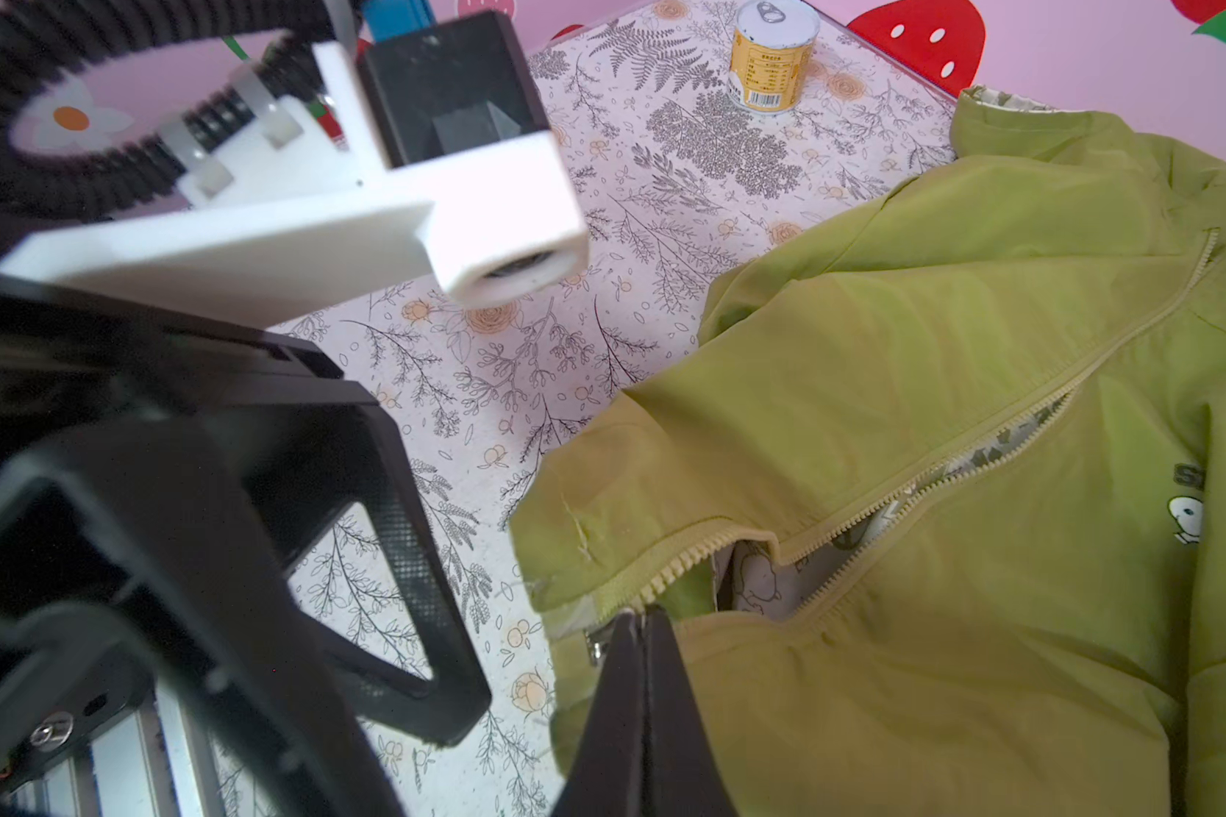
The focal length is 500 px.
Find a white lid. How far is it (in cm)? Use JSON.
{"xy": [777, 21], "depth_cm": 44.0}
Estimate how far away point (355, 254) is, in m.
0.094
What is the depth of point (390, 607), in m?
0.276
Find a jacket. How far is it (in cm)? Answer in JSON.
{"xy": [1081, 640], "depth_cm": 26.0}
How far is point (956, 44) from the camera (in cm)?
49.2
